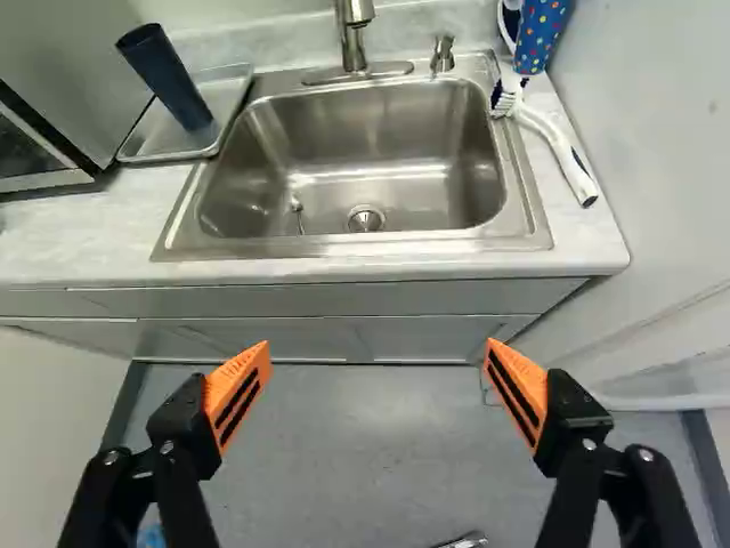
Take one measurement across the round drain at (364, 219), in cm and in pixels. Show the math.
Real size ≈ 9.7 cm
Edge pixels: (348, 219), (384, 219)
Size in the image = 384 − 348 = 36 px
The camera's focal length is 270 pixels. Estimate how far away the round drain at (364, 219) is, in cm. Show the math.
Distance = focal length × real size / size in the image = 270 × 9.7 / 36 = 72.8 cm
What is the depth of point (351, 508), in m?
0.978
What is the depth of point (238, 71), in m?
0.667
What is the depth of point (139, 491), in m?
0.098
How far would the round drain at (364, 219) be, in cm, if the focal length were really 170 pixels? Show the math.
Distance = focal length × real size / size in the image = 170 × 9.7 / 36 = 45.8 cm
